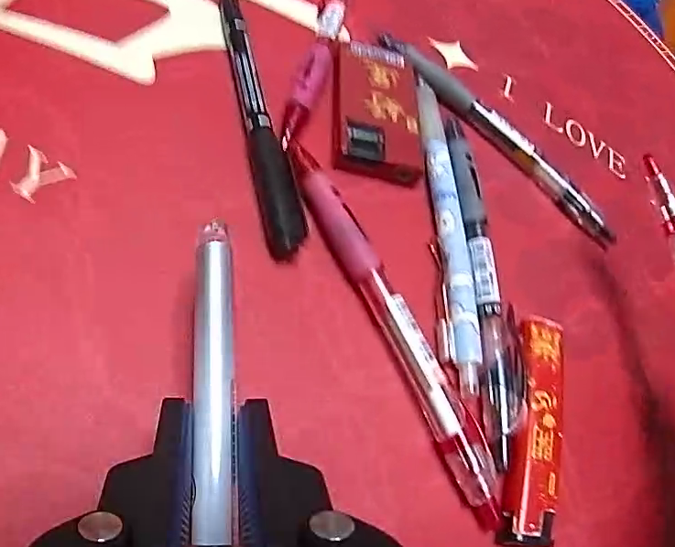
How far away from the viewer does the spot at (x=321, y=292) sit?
7.0 in or so.
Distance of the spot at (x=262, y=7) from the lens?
The depth is 9.5 in.
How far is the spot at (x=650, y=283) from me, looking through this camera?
About 9.4 in from the camera.
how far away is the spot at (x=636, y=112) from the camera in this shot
It's about 12.6 in away.
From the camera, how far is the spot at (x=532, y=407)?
Roughly 6.8 in from the viewpoint.
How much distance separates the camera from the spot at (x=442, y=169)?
It's about 8.2 in away.
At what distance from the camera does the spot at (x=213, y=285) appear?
5.5 in from the camera.
